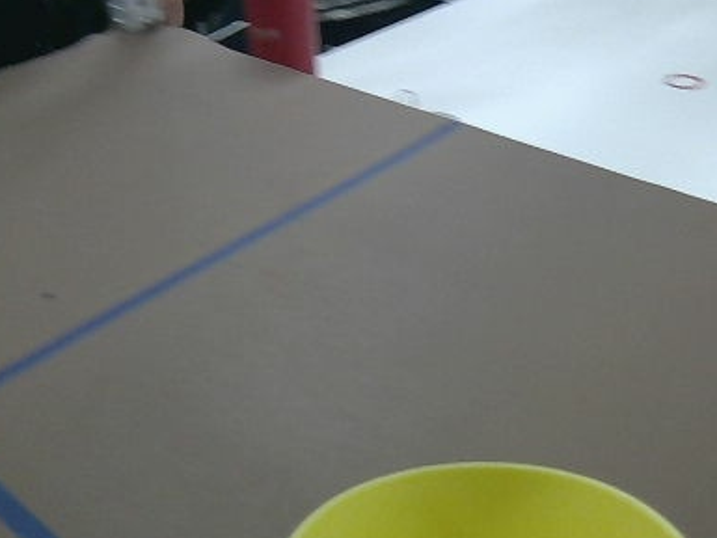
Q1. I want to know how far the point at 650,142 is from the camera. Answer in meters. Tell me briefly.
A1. It's roughly 0.771 meters from the lens.

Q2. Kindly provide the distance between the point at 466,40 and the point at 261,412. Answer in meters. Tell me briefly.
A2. Straight line: 0.713 meters.

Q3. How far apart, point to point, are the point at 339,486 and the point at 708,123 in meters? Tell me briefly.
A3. approx 0.582 meters

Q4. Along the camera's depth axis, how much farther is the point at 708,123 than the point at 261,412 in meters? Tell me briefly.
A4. Estimated 0.368 meters.

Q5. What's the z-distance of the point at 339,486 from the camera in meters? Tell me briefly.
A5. Maybe 0.379 meters.

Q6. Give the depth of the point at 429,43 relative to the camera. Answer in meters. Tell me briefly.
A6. It's 1.024 meters away.

